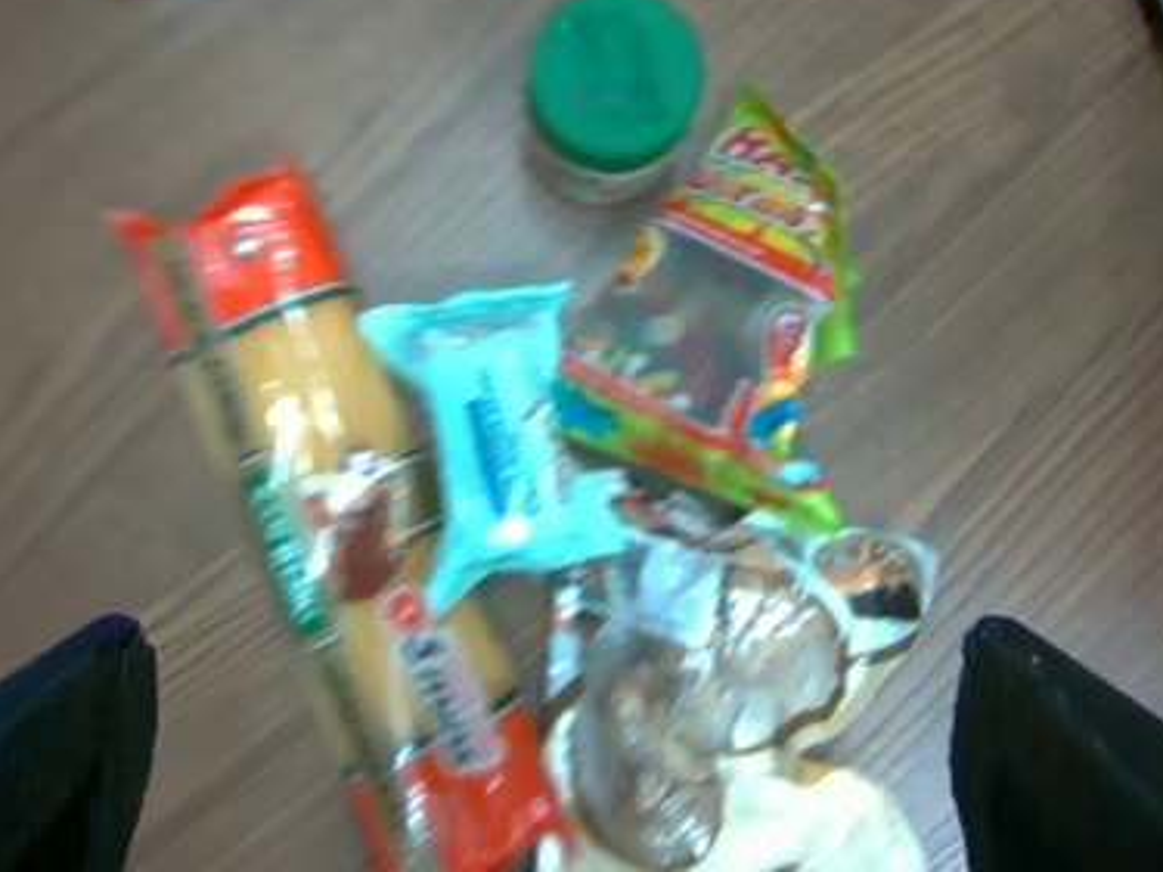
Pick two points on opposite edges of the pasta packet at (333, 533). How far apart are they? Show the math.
True span ≈ 6.9 cm
Edges: (266, 562), (429, 494)
Span in pixels = √((429 − 266)² + (562 − 494)²) = 177 px
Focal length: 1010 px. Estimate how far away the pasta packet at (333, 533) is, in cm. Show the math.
Distance = focal length × true span / span in pixels = 1010 × 6.9 / 177 = 39.4 cm
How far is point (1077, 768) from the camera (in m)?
0.075
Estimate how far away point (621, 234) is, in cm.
44.8
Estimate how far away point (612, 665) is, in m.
0.411
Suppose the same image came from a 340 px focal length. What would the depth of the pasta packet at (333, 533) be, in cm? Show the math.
Distance = focal length × true span / span in pixels = 340 × 6.9 / 177 = 13.3 cm
